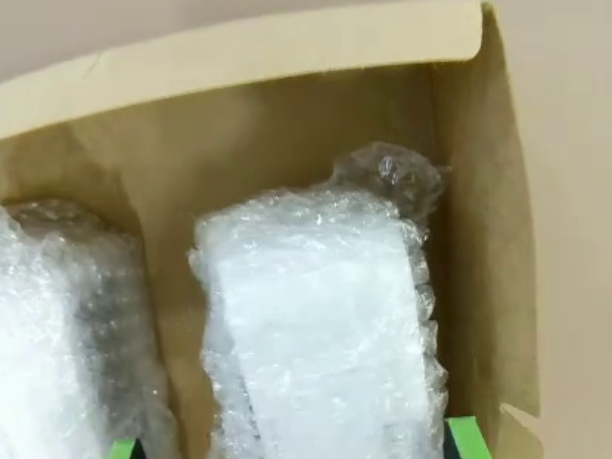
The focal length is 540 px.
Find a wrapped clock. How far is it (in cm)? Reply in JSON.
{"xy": [323, 433], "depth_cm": 14.3}
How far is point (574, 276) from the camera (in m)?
0.202
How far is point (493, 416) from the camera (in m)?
0.150
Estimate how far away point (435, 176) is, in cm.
17.1
